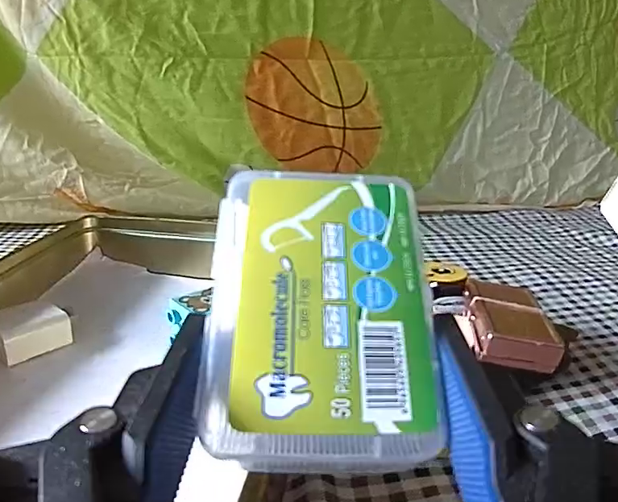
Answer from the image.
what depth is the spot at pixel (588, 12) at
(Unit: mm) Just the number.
546
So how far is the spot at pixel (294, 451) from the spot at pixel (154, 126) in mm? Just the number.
472
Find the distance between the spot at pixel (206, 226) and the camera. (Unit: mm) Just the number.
370
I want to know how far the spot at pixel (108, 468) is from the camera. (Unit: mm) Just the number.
73
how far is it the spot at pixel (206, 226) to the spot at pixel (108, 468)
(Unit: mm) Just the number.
305
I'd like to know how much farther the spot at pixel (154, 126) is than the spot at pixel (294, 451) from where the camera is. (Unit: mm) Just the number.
409
